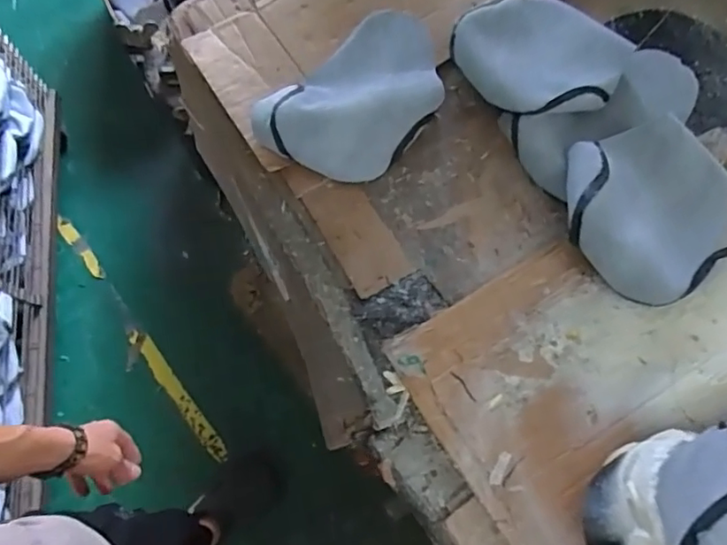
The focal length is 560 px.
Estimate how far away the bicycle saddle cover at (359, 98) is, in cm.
73.2
